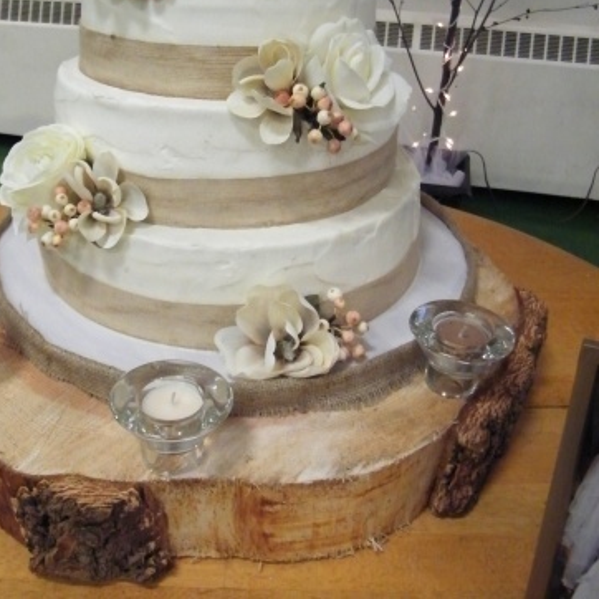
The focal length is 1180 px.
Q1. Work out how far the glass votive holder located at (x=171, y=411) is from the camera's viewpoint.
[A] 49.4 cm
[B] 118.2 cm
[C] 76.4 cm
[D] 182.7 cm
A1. [C]

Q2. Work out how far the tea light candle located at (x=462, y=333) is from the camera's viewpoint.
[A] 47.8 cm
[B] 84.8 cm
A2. [B]

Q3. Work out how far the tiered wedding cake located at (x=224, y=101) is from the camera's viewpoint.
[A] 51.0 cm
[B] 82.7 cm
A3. [B]

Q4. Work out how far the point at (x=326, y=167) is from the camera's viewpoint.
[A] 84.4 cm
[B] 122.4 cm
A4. [A]

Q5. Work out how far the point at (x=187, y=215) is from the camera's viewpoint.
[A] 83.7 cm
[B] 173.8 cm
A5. [A]

